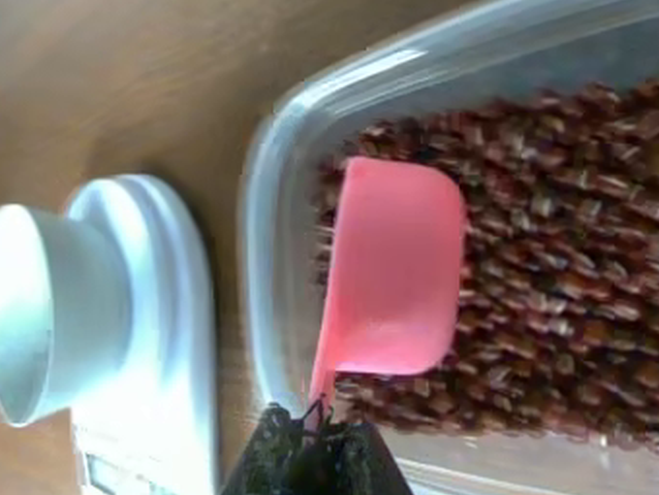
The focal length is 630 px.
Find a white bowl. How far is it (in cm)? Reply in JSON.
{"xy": [49, 274], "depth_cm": 30.7}
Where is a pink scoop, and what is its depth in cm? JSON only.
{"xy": [398, 243], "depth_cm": 11.6}
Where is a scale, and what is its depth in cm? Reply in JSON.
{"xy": [144, 420], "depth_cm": 36.1}
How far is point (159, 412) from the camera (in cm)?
34.8
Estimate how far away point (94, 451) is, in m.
0.420
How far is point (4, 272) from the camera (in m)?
0.388
